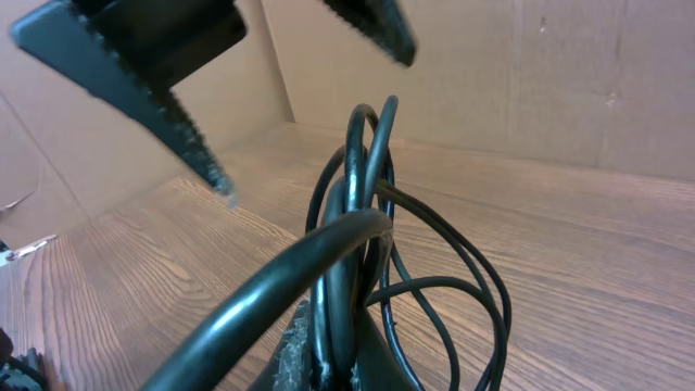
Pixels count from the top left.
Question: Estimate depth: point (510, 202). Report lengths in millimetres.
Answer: 540 mm

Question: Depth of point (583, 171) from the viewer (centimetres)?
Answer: 57 cm

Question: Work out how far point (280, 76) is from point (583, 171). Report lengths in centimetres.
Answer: 85 cm

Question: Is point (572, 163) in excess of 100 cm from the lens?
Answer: No

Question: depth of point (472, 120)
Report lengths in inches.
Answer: 27 in

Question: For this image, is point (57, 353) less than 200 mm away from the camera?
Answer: No

